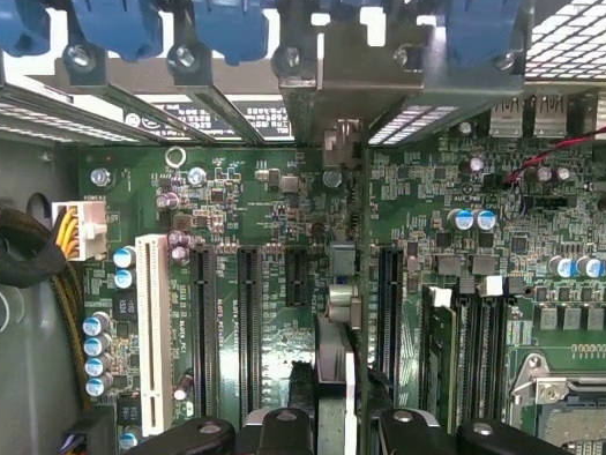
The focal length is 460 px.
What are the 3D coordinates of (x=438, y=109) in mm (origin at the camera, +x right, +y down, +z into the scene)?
(31, -27, 102)

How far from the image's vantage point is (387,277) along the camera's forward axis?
0.196m

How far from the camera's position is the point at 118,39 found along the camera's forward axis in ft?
0.258

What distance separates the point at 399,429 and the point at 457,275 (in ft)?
0.359

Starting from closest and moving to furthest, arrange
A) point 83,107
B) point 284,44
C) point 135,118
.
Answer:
point 284,44
point 83,107
point 135,118

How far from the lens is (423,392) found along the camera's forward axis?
201 mm

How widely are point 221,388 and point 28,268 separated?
0.316ft

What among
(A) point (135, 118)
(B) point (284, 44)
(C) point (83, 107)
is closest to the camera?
(B) point (284, 44)

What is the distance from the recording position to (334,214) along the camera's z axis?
0.651ft

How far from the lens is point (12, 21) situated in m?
0.077

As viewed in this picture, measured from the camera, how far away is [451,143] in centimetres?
19.5

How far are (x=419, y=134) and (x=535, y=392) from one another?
13.3 centimetres

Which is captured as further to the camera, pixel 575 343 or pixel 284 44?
pixel 575 343

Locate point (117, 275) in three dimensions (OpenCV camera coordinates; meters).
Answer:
(-0.079, 0.021, 0.195)

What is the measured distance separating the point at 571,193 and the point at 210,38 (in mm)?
178

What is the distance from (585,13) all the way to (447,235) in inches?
4.35

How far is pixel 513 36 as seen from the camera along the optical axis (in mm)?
85

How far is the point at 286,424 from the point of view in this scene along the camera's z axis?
10.2 centimetres

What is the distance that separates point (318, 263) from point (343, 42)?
123mm

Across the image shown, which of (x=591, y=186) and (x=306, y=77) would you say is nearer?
(x=306, y=77)

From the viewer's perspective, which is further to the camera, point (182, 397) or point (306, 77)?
point (182, 397)

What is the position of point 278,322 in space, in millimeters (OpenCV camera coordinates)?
(-11, 42, 202)

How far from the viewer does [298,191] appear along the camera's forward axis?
0.649 ft
